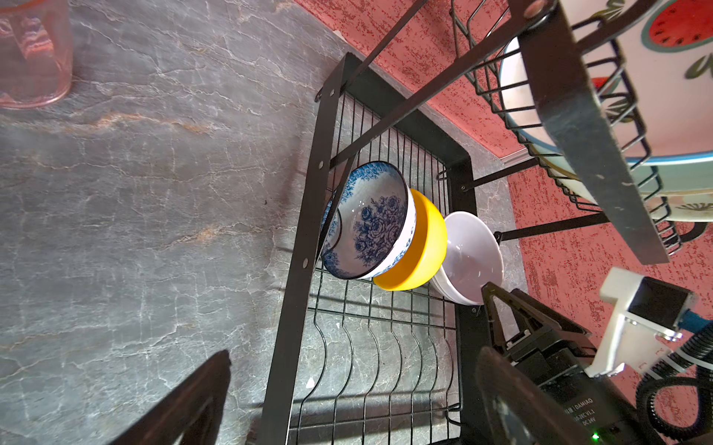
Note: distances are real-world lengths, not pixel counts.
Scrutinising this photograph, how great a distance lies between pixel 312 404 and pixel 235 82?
33.0 centimetres

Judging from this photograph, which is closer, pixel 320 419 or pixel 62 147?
pixel 62 147

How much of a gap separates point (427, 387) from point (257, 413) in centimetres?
22.8

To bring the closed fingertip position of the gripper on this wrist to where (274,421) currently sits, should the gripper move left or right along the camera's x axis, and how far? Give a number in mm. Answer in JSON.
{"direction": "left", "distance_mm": 55}

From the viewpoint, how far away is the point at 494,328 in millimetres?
265

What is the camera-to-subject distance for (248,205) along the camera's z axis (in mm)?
257

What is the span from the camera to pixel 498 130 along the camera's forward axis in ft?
2.181

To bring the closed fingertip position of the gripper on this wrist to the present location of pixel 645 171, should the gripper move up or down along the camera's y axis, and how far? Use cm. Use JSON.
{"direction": "up", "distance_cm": 7.7}

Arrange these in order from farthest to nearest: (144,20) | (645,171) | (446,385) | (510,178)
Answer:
1. (510,178)
2. (446,385)
3. (144,20)
4. (645,171)

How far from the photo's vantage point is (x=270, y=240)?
0.262 m

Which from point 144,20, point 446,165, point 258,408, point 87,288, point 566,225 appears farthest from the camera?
point 446,165

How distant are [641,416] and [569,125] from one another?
0.234 metres

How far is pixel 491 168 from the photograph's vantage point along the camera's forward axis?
2.195 ft

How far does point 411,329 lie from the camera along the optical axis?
13.78 inches

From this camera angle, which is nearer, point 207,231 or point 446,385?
point 207,231

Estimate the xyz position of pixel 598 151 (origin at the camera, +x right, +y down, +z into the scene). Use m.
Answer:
(0.109, -0.029, 0.112)

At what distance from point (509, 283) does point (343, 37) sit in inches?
23.34

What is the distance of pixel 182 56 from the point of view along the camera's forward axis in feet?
0.831

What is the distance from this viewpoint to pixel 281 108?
312 millimetres

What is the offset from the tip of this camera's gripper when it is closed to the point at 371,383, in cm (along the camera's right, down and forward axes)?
(2.1, 12.7, 19.9)

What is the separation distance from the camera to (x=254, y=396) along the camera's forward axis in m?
0.220

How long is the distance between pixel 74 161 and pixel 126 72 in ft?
0.290

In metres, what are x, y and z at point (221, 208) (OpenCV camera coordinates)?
(-0.127, -0.012, 0.241)

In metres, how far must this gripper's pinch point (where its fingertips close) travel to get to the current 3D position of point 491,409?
0.049

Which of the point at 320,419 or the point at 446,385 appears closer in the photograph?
the point at 320,419

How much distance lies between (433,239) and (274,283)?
169mm

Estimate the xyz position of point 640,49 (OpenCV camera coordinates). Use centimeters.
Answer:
(17.9, -10.1, 15.7)
